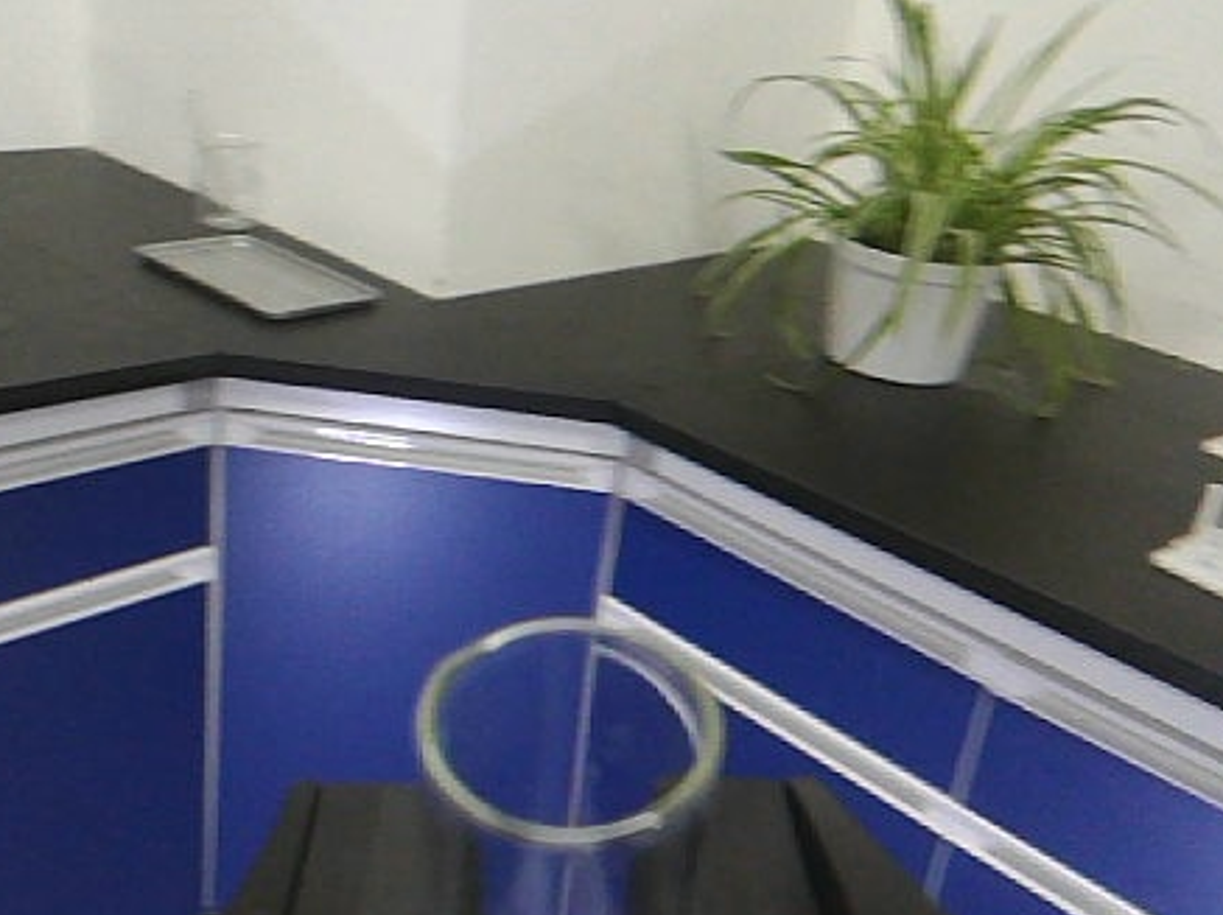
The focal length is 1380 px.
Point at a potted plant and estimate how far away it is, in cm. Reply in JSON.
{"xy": [947, 205], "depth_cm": 125.0}
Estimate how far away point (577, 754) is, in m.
0.11
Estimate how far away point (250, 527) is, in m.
1.33
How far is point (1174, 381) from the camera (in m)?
1.50
